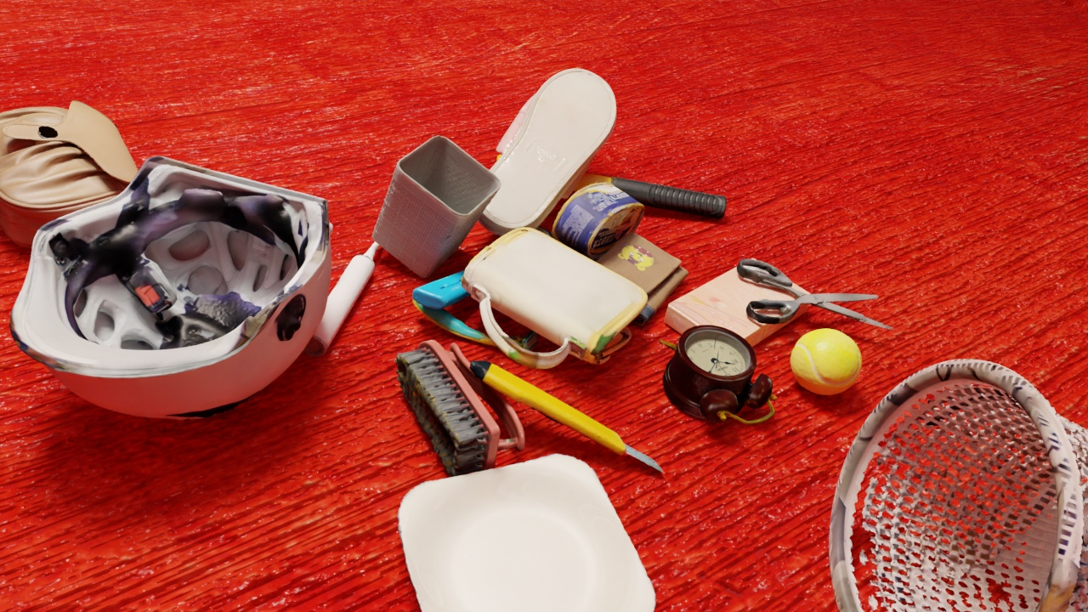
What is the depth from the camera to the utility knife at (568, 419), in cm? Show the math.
Opposite edges: (470, 364), (658, 465)
Actual size across the line of sight ≈ 18.5 cm
Size in the image = √((658 − 470)² + (465 − 364)²) = 213 px
Focal length ≈ 780 px
Distance from the camera = focal length × actual size ÷ size in the image = 780 × 18.5 ÷ 213 = 67.7 cm
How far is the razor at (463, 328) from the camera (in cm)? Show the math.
Opposite edges: (414, 305), (537, 340)
Actual size across the line of sight ≈ 12.8 cm
Size in the image = √((537 − 414)² + (340 − 305)²) = 128 px
Distance from the camera = focal length × actual size ÷ size in the image = 780 × 12.8 ÷ 128 = 78.0 cm
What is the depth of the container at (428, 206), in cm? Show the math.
Opposite edges: (467, 153), (392, 255)
Actual size across the line of sight ≈ 13.6 cm
Size in the image = √((467 − 392)² + (255 − 153)²) = 127 px
Distance from the camera = focal length × actual size ÷ size in the image = 780 × 13.6 ÷ 127 = 83.5 cm
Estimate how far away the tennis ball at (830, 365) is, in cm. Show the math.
Opposite edges: (789, 361), (861, 361)
Actual size across the line of sight ≈ 7.0 cm
Size in the image = 861 − 789 = 72 px
Distance from the camera = focal length × actual size ÷ size in the image = 780 × 7.0 ÷ 72 = 75.8 cm
